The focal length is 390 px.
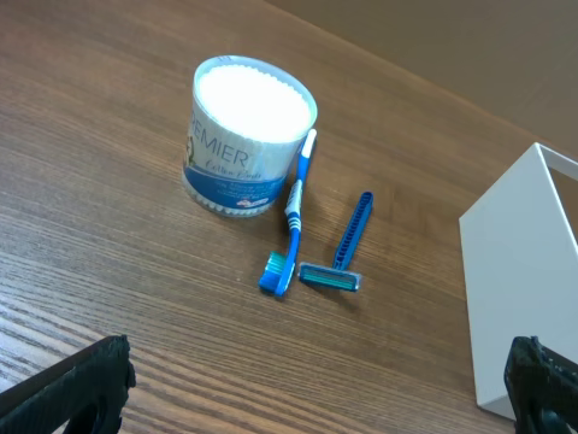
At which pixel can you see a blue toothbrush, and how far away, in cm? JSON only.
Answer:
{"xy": [292, 222], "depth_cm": 28.7}

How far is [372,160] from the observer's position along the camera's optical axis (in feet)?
1.27

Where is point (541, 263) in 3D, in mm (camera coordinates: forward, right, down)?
(243, 166, 30)

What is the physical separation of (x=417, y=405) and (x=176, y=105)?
11.71 inches

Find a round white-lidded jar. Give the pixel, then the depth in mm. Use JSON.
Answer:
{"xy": [247, 136], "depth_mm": 234}

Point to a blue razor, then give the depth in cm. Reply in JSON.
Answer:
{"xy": [344, 242], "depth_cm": 29.9}

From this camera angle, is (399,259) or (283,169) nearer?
(283,169)

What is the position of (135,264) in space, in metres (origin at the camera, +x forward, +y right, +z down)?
(0.241, -0.091, 0.028)

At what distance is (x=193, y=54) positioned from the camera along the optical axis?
1.326ft

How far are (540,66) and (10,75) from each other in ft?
1.99

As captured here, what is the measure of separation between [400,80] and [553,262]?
0.36 metres

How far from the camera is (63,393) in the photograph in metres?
0.07

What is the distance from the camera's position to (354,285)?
266mm

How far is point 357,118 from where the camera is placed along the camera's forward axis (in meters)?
0.43

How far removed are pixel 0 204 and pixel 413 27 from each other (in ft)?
1.67

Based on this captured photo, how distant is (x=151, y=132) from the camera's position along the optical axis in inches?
12.43

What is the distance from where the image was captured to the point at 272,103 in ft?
0.85

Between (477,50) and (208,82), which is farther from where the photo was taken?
(477,50)

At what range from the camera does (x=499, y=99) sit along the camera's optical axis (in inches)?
22.02
